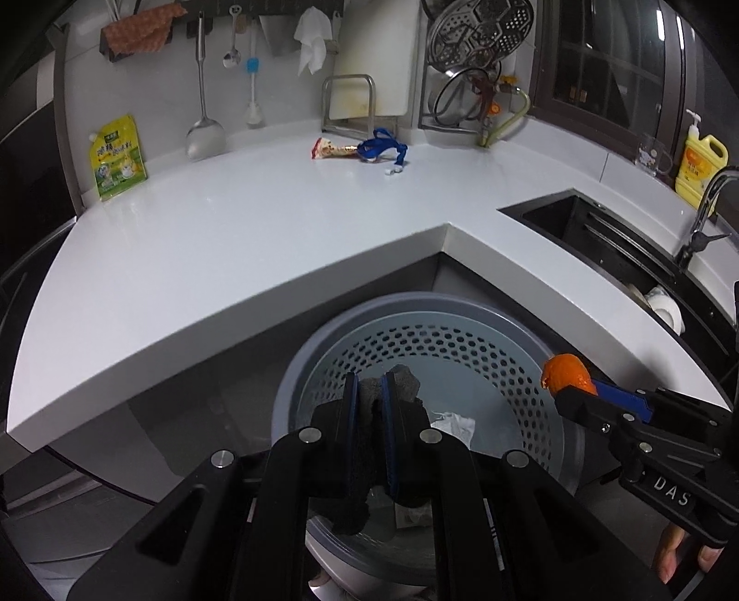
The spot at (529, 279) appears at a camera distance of 22.6 cm.
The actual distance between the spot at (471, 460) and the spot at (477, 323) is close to 24.2 cm.
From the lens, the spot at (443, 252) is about 32.5 cm away.
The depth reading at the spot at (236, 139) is 55.2 cm.
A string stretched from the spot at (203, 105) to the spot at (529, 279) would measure 65.5 cm.
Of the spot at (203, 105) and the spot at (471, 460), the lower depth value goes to the spot at (471, 460).
